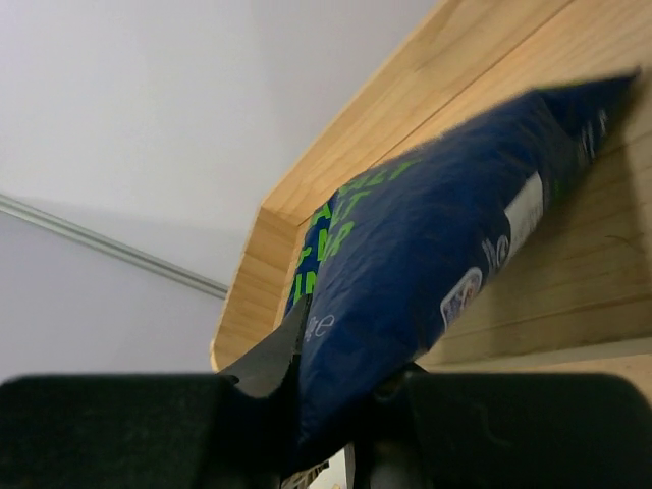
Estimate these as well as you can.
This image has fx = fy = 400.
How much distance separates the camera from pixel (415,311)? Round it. Estimated at 4in.
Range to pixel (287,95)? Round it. Close to 19in.
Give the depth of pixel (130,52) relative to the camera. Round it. It's about 19in away.
